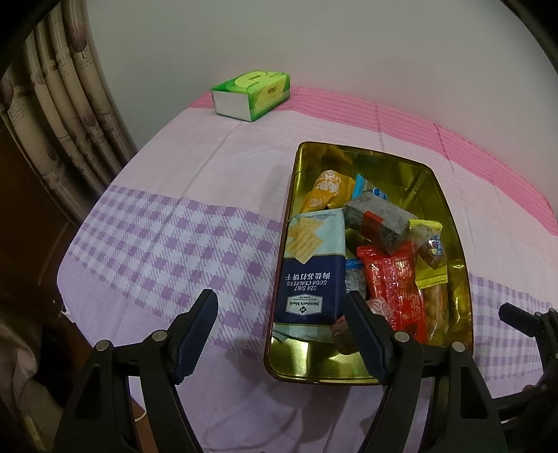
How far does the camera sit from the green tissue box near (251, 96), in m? 0.303 meters
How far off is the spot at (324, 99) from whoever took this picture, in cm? 39.5 centimeters
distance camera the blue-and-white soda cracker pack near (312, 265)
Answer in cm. 17.7 centimeters
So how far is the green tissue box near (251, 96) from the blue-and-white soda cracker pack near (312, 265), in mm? 298 millimeters
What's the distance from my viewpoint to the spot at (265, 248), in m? 0.211 meters
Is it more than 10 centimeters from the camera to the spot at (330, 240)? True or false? true
